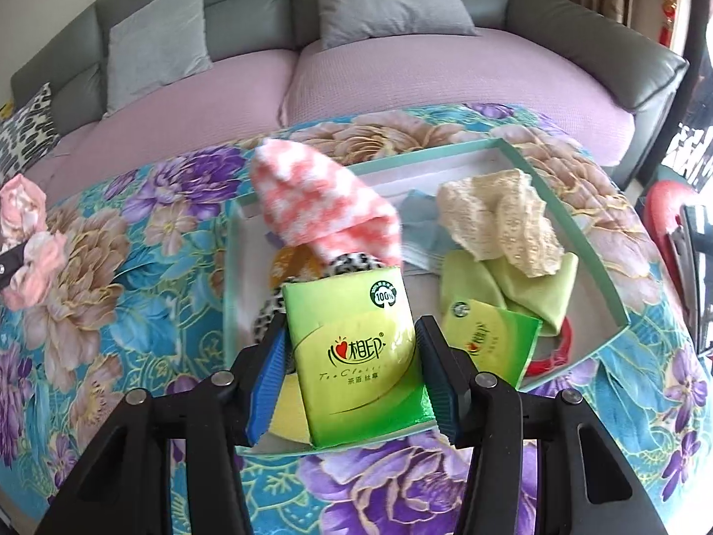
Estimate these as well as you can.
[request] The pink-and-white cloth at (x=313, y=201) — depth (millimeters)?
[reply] Around 186 mm.
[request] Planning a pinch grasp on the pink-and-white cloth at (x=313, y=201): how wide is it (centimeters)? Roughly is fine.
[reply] 6 cm, roughly.
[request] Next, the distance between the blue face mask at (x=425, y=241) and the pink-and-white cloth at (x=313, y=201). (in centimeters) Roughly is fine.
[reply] About 9 cm, straight-line.
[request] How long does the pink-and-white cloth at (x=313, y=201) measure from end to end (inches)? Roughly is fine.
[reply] I'd put the pink-and-white cloth at (x=313, y=201) at 5 in.
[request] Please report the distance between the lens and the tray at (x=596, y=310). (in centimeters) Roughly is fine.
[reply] It's about 18 cm away.
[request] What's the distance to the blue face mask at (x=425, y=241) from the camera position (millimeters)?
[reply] 216 mm or so.
